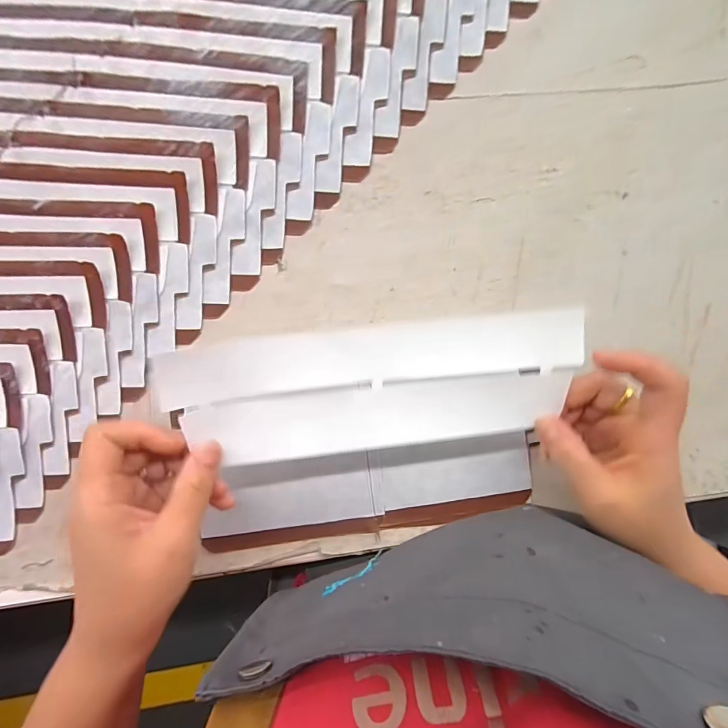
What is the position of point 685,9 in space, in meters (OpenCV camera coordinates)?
(0.219, -0.240, 0.306)

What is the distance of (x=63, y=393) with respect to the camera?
0.889 ft

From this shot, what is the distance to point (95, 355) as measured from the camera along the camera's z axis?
0.894 feet

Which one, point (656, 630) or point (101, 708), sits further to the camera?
point (101, 708)

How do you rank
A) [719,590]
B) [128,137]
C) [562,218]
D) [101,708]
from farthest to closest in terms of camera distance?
[562,218], [128,137], [719,590], [101,708]

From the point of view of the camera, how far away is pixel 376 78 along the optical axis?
290 millimetres

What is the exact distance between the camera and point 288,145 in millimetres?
283

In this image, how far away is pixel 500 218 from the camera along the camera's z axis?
29.6 centimetres

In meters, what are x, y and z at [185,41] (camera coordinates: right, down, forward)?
(-0.110, -0.196, 0.276)

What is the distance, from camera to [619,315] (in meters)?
0.300

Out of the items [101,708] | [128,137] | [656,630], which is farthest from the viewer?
[128,137]

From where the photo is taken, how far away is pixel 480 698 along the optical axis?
0.476 ft

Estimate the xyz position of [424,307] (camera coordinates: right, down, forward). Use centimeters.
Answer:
(4.1, -3.7, 28.9)

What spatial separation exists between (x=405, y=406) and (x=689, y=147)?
0.279 metres

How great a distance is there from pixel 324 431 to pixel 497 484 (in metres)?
0.132

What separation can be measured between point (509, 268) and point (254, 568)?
0.268 meters

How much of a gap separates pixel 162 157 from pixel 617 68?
309mm

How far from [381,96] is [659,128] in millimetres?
195

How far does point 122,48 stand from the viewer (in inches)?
10.76

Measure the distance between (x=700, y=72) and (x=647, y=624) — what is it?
1.184 ft

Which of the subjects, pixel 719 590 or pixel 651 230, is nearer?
pixel 719 590

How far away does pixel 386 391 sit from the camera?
240 mm
